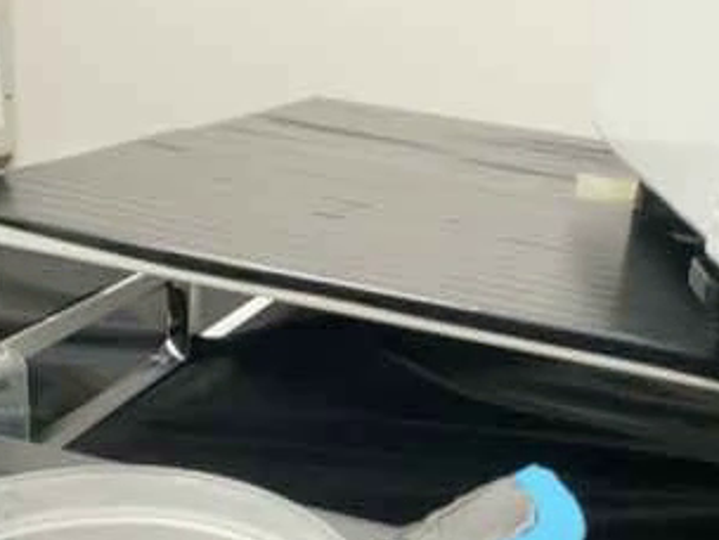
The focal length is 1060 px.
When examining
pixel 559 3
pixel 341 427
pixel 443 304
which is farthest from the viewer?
pixel 559 3

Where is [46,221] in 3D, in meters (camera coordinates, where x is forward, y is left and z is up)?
(0.481, 0.138, 0.021)

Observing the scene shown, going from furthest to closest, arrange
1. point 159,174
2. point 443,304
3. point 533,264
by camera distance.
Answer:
point 159,174 > point 533,264 > point 443,304

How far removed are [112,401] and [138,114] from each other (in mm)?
575

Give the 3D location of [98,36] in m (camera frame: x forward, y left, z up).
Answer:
(1.197, 0.282, 0.250)

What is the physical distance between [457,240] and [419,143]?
0.305 metres

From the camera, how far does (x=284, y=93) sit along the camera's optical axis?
114.3 cm

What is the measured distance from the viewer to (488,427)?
0.710 metres

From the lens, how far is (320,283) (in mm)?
429

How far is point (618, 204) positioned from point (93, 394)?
359 millimetres

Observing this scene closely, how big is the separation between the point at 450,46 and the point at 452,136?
0.722 feet

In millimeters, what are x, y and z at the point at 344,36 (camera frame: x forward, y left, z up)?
(1101, 15, 233)

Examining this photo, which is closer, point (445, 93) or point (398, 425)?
point (398, 425)

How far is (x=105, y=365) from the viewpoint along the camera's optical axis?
29.11 inches

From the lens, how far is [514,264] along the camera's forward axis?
1.601 ft

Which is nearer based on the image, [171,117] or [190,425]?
[190,425]

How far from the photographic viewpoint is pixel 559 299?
44.0cm

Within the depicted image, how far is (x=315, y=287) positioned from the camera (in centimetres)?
43.0

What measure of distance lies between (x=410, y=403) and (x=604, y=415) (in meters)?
0.139

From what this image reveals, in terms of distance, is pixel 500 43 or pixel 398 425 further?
pixel 500 43

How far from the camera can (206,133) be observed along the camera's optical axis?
2.443 feet

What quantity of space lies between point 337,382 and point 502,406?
119 mm

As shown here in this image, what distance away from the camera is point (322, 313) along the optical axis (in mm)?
889
